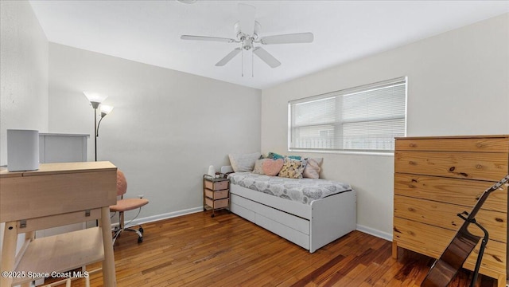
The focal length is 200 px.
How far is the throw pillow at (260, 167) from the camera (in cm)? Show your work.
Opposite edges: (265, 158), (258, 174)
True span ≈ 32.5 cm
Apparent span = √((265 − 258)² + (174 − 158)²) = 17 px
Depth = focal length × true span / apparent span = 200 × 32.5 / 17 = 382.4 cm
